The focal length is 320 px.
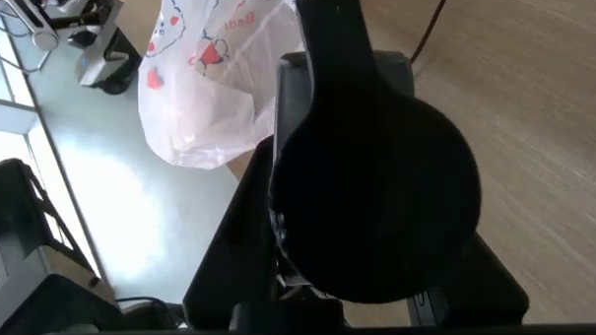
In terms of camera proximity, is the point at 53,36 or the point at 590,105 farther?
the point at 53,36

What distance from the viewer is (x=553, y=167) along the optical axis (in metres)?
0.263

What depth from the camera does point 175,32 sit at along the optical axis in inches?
15.74

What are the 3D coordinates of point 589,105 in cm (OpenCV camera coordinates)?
(23.8, -5.0, 25.7)

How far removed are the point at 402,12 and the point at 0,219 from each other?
23.44 inches

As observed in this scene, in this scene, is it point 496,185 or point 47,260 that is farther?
point 47,260

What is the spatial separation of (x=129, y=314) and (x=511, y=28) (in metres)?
0.574

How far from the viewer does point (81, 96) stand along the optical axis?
2228mm

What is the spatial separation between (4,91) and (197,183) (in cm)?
224.9

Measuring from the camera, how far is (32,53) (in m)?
2.685

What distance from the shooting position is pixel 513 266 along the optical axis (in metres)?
0.266

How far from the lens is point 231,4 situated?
43.9 cm

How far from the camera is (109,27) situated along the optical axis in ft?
5.606

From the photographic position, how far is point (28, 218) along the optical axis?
451 mm

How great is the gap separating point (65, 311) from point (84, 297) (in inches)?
1.00

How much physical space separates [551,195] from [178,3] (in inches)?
16.78

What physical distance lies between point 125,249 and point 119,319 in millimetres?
1503

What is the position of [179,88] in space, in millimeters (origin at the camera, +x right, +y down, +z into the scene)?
(-164, -111, 446)

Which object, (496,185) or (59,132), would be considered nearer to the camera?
(496,185)

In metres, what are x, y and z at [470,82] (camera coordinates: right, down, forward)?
(0.166, -0.082, 0.305)

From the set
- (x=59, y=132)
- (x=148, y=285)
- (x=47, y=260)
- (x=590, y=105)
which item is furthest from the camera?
(x=59, y=132)

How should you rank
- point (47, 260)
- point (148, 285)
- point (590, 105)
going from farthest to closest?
point (148, 285), point (47, 260), point (590, 105)

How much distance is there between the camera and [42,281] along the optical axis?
39.0 centimetres
